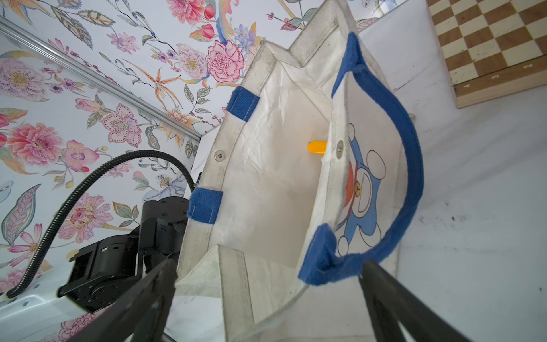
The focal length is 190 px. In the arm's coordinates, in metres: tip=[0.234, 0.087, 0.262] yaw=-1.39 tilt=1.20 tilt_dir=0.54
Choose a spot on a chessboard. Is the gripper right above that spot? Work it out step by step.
Chessboard: pixel (491, 33)
Where the gripper would land: (304, 278)
Offset right in the picture ≈ 0.217 m
Offset up in the picture ≈ 0.276 m
Picture right, in the arm's axes = (cos(yaw), sin(yaw)) = (cos(-1.39), sin(-1.39)) = (0.180, -0.984)
Picture up, in the arm's axes = (-sin(yaw), cos(yaw)) = (0.984, 0.180)
Move = offset right * picture right + offset up * picture up = 0.217 * (0.180, -0.984) + 0.276 * (0.984, 0.180) = (0.311, -0.164) m
New position = tip + move = (0.234, 0.087) + (0.311, -0.164) = (0.545, -0.077) m
Length of the move = sqrt(0.311^2 + (-0.164)^2) = 0.352 m
Lined up (within 0.02 m)? 0.352 >= 0.02, so no
